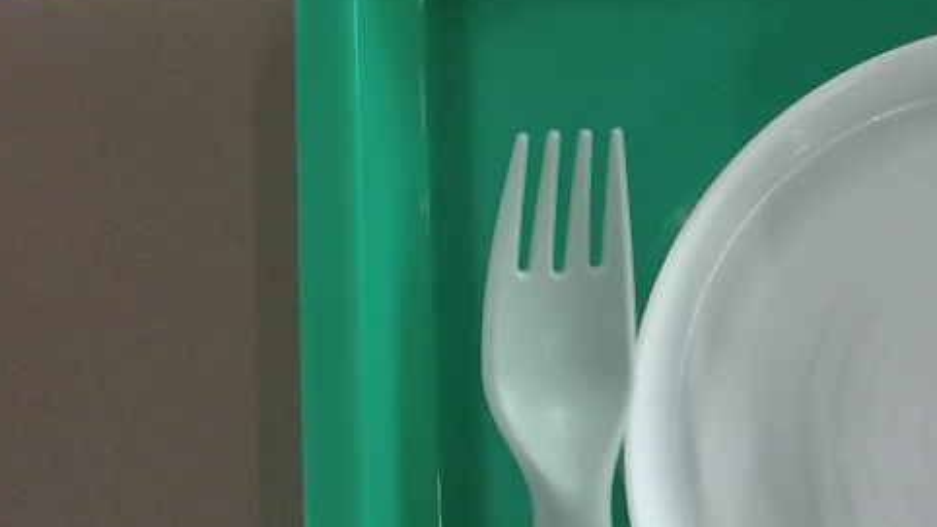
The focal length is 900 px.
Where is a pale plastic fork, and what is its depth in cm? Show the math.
Location: (556, 337)
Opposite edges: (483, 368), (632, 368)
Apparent span = 632 - 483 = 149 px
Real span ≈ 2.4 cm
Depth = focal length · real span / apparent span = 900 · 2.4 / 149 = 14.5 cm
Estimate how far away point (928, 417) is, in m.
0.18
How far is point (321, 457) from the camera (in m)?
0.17
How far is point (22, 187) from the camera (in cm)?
20.6
